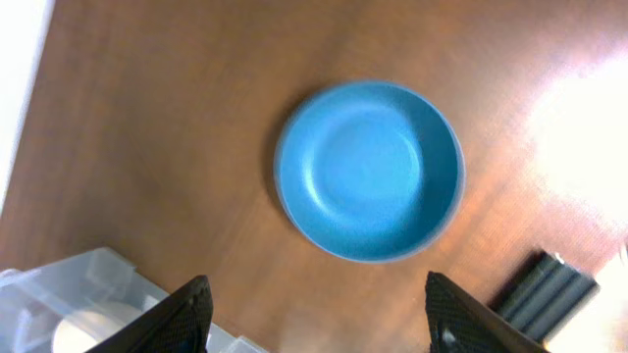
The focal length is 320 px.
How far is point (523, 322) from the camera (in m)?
0.371
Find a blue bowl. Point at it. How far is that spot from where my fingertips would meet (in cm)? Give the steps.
Where the fingertips would meet: at (310, 292), depth: about 9.5 cm
Blue bowl: at (369, 163), depth: about 39.4 cm
Ahead = object depth - fingertip depth = 39.4 - 9.5 = 29.9 cm
Right of the fingertips: about 7.2 cm
Down from the fingertips: about -5.0 cm
Straight-line distance = sqrt(ahead^2 + right^2 + down^2) = sqrt(29.9^2 + 7.2^2 + (-5.0)^2) = 31.2 cm
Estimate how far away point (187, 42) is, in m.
0.425
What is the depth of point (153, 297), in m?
0.506
